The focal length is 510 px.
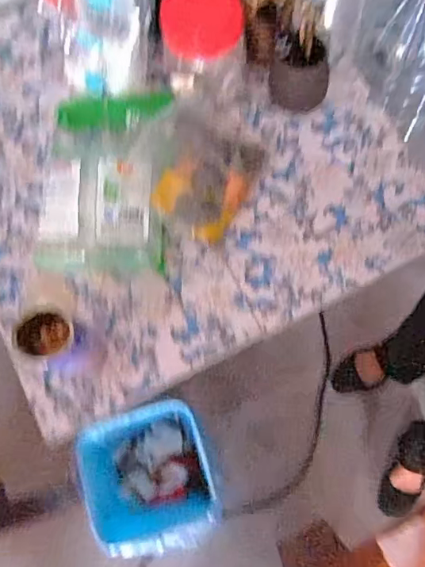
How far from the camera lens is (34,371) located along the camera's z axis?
0.640 metres

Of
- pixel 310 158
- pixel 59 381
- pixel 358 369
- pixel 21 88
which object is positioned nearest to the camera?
pixel 59 381

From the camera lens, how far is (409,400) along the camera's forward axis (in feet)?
3.620

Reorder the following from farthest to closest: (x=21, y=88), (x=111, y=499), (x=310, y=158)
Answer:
(x=111, y=499) → (x=21, y=88) → (x=310, y=158)

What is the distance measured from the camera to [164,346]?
0.642 meters

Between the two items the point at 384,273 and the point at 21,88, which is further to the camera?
the point at 21,88

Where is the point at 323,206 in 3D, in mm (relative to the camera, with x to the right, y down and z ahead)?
(147, -101, 676)

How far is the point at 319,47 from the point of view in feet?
2.104

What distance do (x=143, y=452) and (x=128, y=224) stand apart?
586 mm

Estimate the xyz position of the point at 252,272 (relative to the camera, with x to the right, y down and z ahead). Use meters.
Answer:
(0.053, -0.014, 0.666)

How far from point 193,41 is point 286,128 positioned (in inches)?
6.38

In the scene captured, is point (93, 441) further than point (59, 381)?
Yes

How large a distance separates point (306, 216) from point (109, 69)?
12.32 inches

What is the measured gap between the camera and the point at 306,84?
2.282 feet

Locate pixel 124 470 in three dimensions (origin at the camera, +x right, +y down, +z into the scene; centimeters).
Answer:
(-17.8, 37.7, 101.6)

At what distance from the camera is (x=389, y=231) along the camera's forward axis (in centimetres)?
66.3

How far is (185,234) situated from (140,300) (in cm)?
10.4

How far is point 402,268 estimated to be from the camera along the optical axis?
655 mm

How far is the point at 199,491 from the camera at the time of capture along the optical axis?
966 millimetres

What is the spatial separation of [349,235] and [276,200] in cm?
10.7

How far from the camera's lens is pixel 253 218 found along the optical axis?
67.6cm

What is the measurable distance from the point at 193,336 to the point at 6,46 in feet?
1.647
